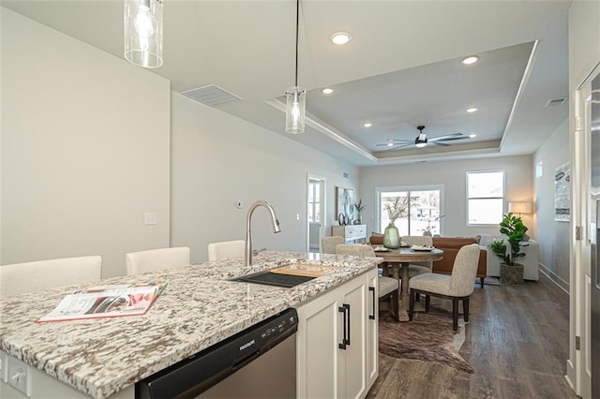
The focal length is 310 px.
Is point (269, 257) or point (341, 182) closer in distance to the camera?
point (269, 257)

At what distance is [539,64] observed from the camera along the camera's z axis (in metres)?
2.99

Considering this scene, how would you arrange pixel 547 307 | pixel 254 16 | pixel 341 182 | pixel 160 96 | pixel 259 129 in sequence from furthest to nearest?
pixel 341 182, pixel 259 129, pixel 547 307, pixel 160 96, pixel 254 16

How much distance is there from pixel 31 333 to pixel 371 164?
893 cm

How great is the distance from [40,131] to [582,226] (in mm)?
3987

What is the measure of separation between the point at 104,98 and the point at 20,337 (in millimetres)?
2640

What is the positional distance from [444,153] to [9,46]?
26.6 feet

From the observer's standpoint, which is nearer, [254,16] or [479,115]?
[254,16]

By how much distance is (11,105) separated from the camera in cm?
232

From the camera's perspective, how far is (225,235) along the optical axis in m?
4.40

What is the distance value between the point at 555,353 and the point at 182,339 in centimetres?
333

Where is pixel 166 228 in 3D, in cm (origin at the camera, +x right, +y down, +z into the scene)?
(-147, 31, 346)

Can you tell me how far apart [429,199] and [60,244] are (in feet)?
27.9

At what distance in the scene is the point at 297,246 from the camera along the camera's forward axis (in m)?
6.05

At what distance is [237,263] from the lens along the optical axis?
2.05 m

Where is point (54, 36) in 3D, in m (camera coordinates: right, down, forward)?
(-2.00, -1.33, 2.57)

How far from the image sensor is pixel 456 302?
3.30m

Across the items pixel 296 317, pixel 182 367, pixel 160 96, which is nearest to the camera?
pixel 182 367

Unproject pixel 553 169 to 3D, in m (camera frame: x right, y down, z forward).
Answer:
(4.48, -0.54, 5.56)

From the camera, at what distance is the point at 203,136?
4152 millimetres

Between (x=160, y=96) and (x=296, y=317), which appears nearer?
(x=296, y=317)

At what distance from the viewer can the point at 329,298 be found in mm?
1538

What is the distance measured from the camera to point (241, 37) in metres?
2.64
